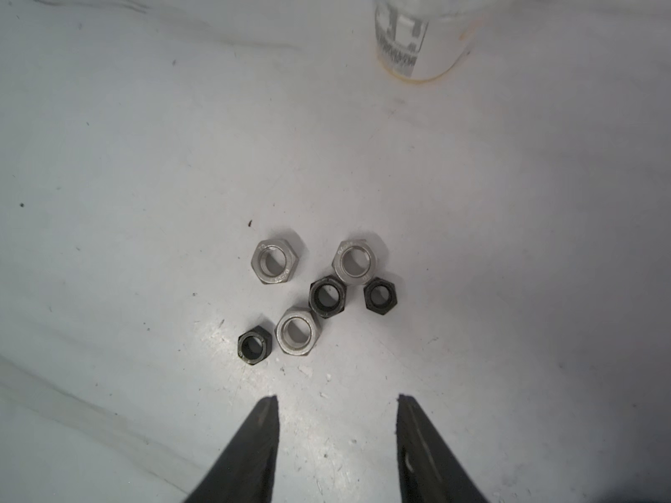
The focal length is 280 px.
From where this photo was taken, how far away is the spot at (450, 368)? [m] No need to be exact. 0.16
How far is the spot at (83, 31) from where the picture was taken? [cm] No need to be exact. 19
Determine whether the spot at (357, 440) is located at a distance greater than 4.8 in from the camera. Yes
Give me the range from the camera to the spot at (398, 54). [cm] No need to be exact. 15
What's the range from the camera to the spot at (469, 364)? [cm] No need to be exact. 16
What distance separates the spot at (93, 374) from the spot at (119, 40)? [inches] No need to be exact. 8
